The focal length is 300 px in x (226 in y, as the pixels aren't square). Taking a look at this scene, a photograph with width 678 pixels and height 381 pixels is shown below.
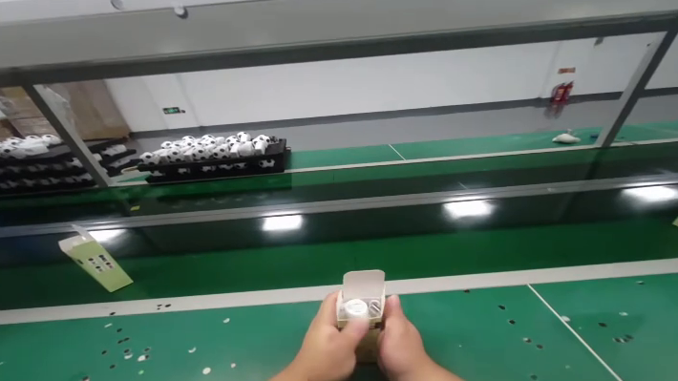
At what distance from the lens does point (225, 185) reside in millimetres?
1265

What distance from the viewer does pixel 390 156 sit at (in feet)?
4.502

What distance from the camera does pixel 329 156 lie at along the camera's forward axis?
1431mm

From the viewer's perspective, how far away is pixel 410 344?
11.32 inches

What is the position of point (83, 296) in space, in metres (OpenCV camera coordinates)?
(-1.000, 0.544, 1.068)

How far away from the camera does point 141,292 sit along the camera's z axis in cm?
126.4

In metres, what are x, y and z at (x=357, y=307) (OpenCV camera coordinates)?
(0.022, 0.181, 0.324)

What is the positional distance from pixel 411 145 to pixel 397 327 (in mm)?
1249

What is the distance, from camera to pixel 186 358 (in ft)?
1.241

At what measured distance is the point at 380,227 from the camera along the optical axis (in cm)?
165.6

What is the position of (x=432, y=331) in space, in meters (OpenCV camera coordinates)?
(0.141, 0.278, 0.403)

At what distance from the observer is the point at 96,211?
1288 mm

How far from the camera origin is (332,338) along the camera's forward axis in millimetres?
283
